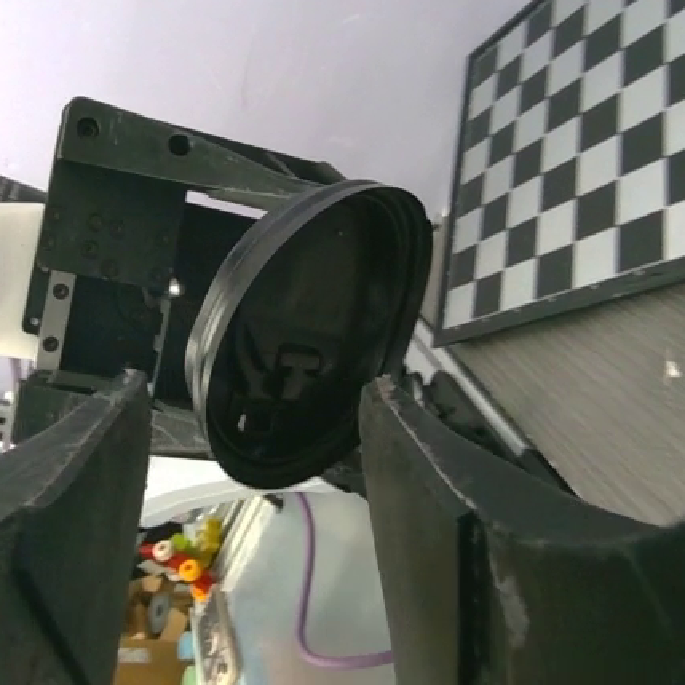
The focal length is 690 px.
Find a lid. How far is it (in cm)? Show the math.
Pixel: (302, 332)
Edge pixels: (245, 485), (358, 183)
Size in pixels = sqrt((358 - 245)^2 + (485 - 183)^2) = 322 px
Actual size: about 8.3 cm
Depth = focal length * actual size / size in pixels = 690 * 8.3 / 322 = 17.8 cm
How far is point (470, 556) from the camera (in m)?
0.077
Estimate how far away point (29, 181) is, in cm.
68.3
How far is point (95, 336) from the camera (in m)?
0.256
